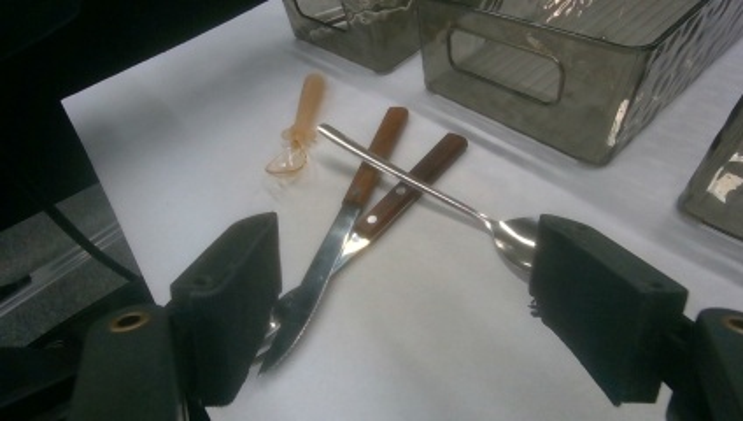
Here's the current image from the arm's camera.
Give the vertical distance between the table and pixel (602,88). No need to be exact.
It's 2 inches up.
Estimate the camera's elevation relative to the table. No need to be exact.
It's 7 inches up.
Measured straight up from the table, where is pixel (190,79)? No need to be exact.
It's 0 inches up.
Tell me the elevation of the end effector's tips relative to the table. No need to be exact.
I'd estimate 4 inches.
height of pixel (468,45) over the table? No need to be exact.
It's 2 inches up.
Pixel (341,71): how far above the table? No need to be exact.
Its height is 0 inches.
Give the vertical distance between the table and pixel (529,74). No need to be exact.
Its height is 2 inches.
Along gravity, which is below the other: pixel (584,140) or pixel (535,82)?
Pixel (584,140) is lower.
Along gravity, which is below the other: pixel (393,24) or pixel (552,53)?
Pixel (393,24) is lower.
